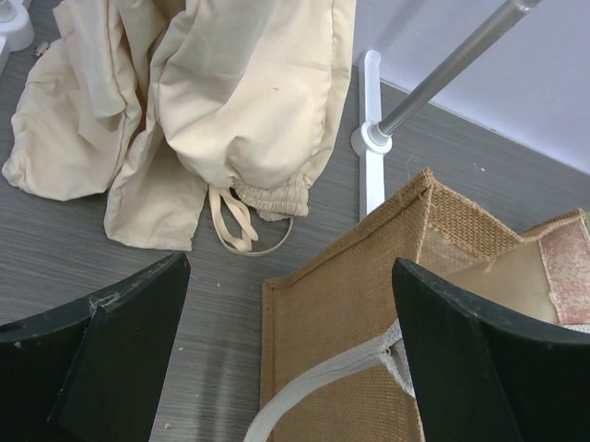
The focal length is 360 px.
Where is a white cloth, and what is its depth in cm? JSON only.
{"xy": [160, 100], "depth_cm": 24.6}
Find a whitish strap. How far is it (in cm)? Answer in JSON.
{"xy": [385, 350], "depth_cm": 16.1}
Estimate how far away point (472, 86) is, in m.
0.64
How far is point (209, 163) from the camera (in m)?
0.29
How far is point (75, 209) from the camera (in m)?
0.36
